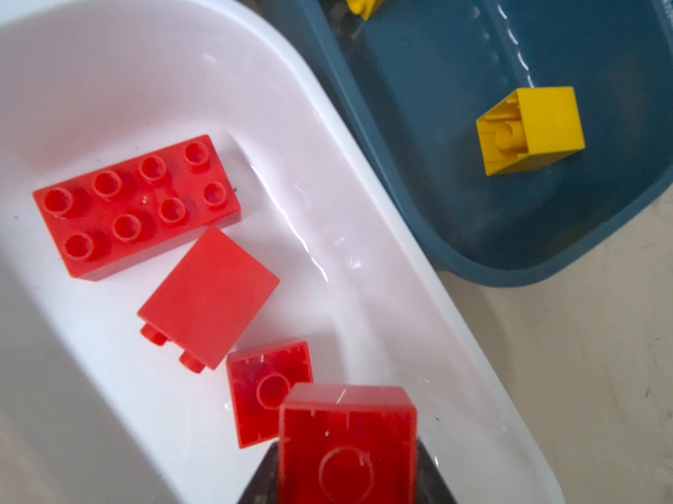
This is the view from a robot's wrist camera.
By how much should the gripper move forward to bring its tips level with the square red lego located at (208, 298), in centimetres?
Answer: Estimated 4.7 centimetres.
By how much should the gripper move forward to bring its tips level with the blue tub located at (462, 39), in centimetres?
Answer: Estimated 17.3 centimetres.
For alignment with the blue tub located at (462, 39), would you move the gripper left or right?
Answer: My answer: right.
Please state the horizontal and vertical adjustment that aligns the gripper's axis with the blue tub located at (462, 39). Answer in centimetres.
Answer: You'd move 7.2 centimetres right and 11.2 centimetres up.
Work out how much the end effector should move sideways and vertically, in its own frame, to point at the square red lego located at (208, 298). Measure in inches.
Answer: Move 1.9 inches left and 0.9 inches up.
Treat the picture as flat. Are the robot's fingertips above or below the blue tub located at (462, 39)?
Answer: The robot's fingertips appear below the blue tub located at (462, 39) in the picture.
